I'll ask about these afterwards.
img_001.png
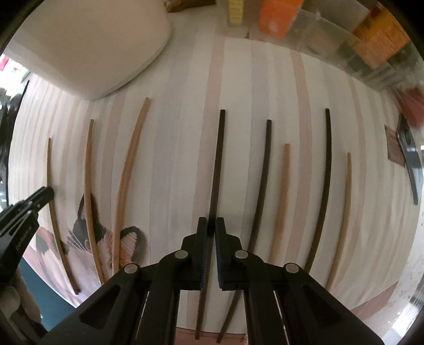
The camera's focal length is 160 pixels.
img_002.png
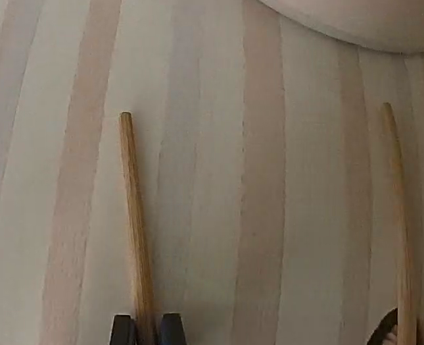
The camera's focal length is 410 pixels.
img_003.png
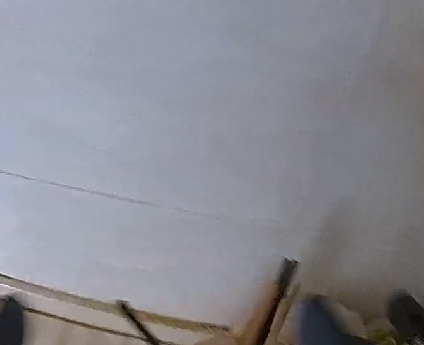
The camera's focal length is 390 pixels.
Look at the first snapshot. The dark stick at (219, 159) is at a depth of 12.4 centimeters.
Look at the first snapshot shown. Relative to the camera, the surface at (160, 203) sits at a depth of 12.8 centimeters.
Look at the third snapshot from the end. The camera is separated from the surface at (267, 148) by 12.1 centimeters.
